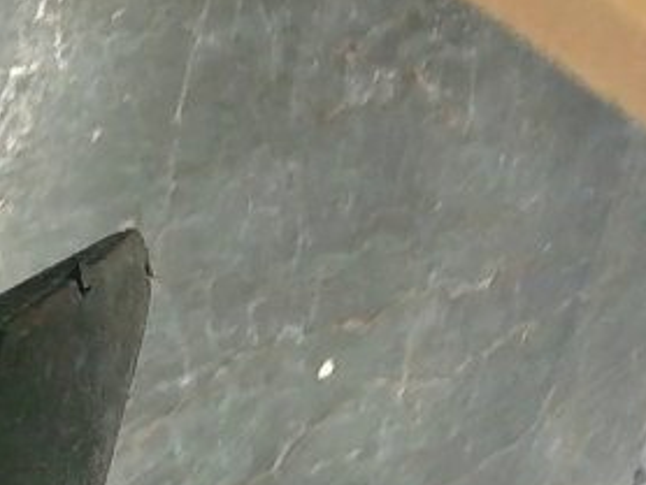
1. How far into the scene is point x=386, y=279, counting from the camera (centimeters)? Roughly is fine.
32
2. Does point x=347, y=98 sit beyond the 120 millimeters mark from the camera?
Yes
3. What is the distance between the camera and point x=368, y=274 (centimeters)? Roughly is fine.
31
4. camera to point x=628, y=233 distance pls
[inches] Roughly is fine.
20
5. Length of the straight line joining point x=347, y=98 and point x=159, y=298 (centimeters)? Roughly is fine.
8
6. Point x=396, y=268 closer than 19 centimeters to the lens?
No
